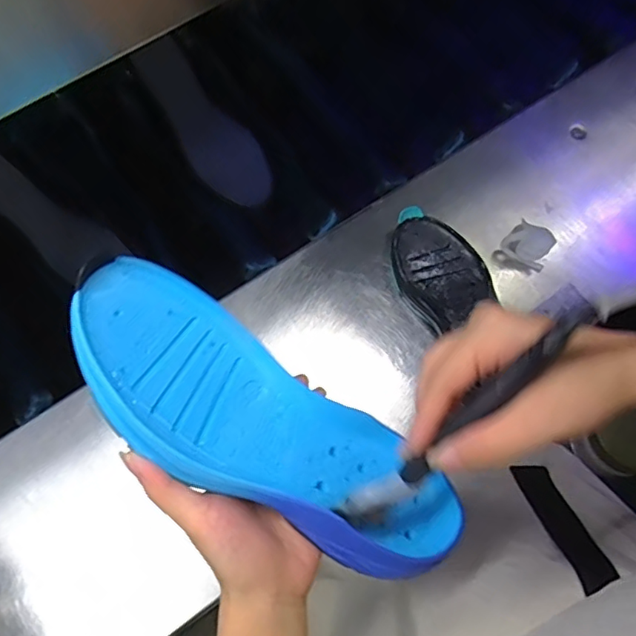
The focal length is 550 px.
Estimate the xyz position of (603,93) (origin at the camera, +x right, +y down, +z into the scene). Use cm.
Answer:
(35.6, -28.0, 68.4)

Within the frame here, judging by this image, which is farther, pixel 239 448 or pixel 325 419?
pixel 325 419

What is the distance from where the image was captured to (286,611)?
30.1cm

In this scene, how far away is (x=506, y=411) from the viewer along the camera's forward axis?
0.254 metres

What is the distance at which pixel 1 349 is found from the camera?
58.3cm

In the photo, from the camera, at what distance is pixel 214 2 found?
0.637m

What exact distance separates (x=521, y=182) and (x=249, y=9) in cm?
42.2

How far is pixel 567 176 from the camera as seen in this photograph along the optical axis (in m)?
0.629

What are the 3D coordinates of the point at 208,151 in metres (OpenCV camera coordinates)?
(-0.129, -0.197, 0.651)

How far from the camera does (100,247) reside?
1.945 ft

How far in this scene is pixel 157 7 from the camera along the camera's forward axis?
2.009 feet

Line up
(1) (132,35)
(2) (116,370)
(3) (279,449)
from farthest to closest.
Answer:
(1) (132,35), (3) (279,449), (2) (116,370)

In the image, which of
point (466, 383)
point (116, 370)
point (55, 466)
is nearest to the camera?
point (466, 383)

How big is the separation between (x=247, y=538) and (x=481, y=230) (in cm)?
42.4

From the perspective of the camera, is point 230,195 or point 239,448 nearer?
point 239,448

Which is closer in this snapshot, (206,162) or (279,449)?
(279,449)

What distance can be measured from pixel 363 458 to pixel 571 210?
0.420m

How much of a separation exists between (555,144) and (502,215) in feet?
0.456

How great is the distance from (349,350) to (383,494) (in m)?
0.264

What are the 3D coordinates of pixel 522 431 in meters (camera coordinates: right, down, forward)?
(0.093, 0.052, 0.251)

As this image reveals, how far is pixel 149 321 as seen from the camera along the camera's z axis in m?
0.320

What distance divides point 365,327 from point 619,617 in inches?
13.69

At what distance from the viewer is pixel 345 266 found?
0.578 meters
